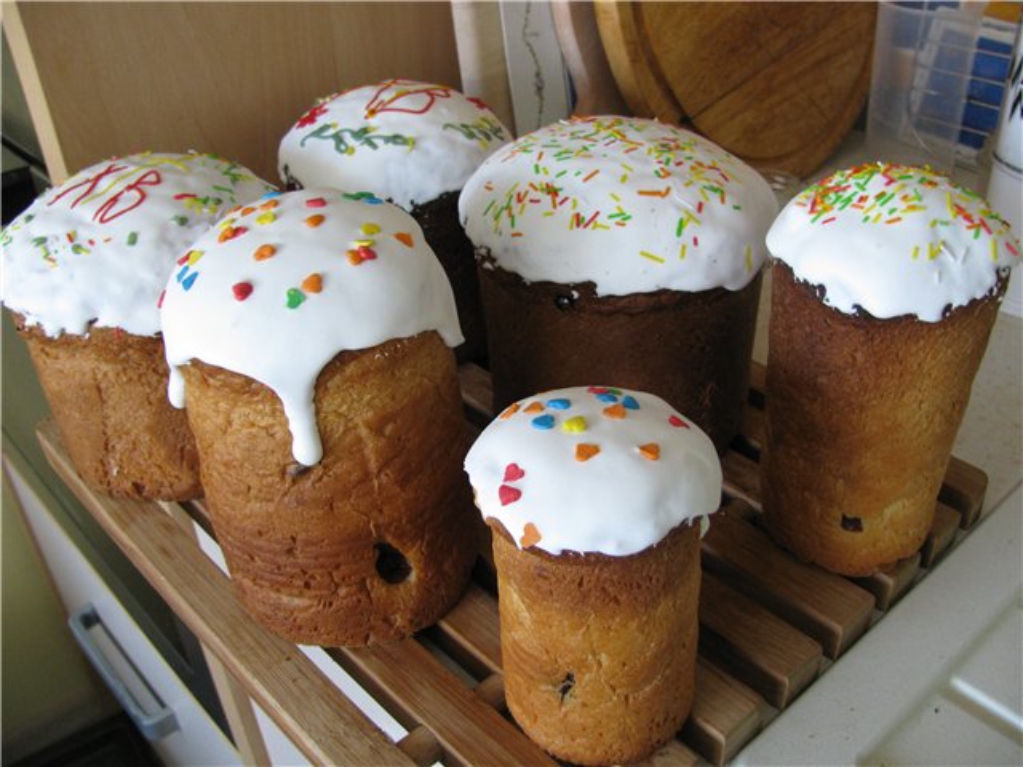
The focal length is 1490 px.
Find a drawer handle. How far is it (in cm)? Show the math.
Position in the image: (122, 676)
Edges: (75, 611), (167, 735)
Size in pixels = √((167 − 75)² + (735 − 611)²) = 154 px
True size ≈ 9.1 cm
Depth = focal length × true size ÷ size in pixels = 1490 × 9.1 ÷ 154 = 88.0 cm
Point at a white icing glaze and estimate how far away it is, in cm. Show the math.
Position in the image: (619, 210)
Edges: (462, 194), (769, 219)
Size in pixels = √((769 − 462)² + (219 − 194)²) = 308 px
True size ≈ 12.2 cm
Depth = focal length × true size ÷ size in pixels = 1490 × 12.2 ÷ 308 = 59.0 cm
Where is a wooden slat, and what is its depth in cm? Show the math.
Position in the image: (788, 584)
Edges: (707, 532), (862, 633)
Size in pixels = √((862 − 707)² + (633 − 532)²) = 185 px
True size ≈ 7.4 cm
Depth = focal length × true size ÷ size in pixels = 1490 × 7.4 ÷ 185 = 59.6 cm
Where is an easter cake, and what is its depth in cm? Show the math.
Position in the image: (325, 413)
Edges: (283, 195), (370, 643)
Size in pixels = √((370 − 283)² + (643 − 195)²) = 456 px
True size ≈ 16.5 cm
Depth = focal length × true size ÷ size in pixels = 1490 × 16.5 ÷ 456 = 53.9 cm
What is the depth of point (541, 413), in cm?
51.7
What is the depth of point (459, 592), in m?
0.599
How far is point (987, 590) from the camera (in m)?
0.601
